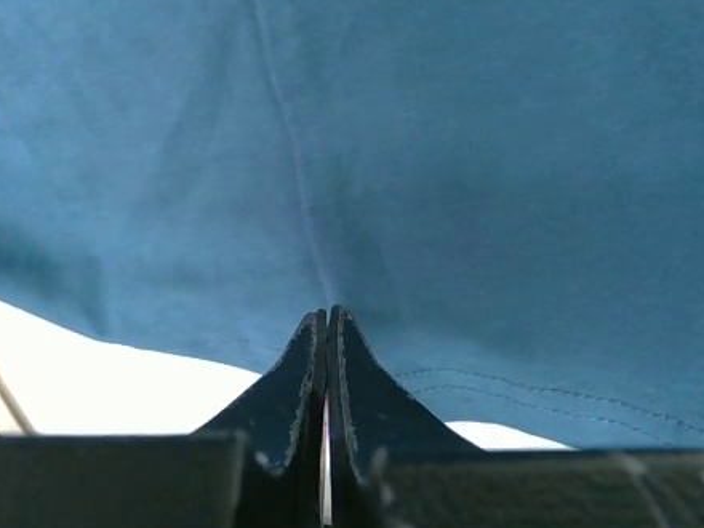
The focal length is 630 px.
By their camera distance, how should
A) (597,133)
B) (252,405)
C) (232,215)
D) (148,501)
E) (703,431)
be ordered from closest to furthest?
(148,501)
(252,405)
(597,133)
(703,431)
(232,215)

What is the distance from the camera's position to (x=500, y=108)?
5.09 inches

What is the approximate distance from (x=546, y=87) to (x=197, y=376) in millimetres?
174

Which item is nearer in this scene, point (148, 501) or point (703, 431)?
point (148, 501)

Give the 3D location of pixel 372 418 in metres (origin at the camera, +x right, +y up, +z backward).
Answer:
(0.003, -0.021, -0.085)

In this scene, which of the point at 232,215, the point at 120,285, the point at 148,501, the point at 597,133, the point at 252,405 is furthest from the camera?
the point at 120,285

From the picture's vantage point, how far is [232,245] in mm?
184

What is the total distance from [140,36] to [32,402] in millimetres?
241

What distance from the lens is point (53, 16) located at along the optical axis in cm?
16.6

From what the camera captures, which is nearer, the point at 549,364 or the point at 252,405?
the point at 252,405

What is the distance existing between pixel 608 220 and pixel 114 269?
15.7 centimetres

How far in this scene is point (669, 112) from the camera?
11.6 centimetres

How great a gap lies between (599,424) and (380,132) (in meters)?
0.093

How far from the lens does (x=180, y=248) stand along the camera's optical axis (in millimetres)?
193

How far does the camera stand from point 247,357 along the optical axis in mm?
209

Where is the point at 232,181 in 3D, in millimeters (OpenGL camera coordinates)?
(-33, 23, -171)

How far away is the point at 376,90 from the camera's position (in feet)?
0.456

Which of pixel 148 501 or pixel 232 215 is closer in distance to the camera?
pixel 148 501

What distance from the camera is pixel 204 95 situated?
0.523ft

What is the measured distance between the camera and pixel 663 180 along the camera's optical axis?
123 mm

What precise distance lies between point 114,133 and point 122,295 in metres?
0.061

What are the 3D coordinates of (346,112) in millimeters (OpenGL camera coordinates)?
(-1, 35, -145)

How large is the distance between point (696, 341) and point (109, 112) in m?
0.161
